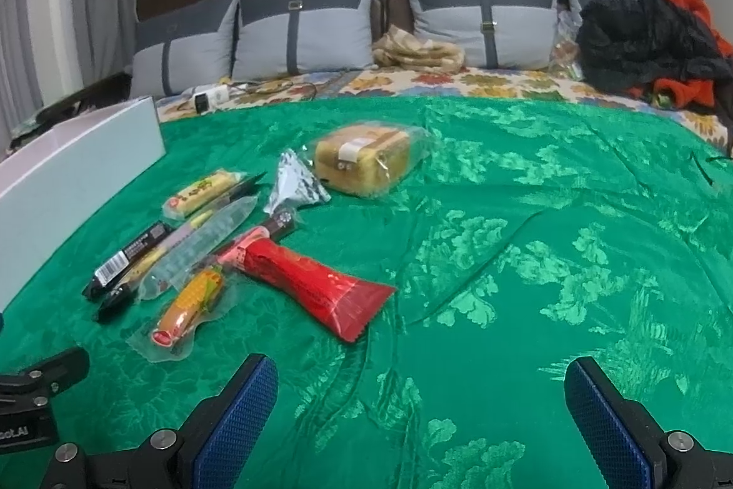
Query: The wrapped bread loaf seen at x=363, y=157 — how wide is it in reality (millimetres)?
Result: 112 mm
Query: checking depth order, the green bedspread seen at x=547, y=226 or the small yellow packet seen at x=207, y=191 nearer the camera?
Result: The green bedspread
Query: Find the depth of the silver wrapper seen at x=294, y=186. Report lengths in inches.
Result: 12.9 in
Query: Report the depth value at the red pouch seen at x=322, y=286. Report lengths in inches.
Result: 8.7 in
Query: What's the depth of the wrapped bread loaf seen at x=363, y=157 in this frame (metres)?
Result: 0.333 m
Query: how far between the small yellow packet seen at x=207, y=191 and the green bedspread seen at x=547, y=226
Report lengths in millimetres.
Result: 336 mm
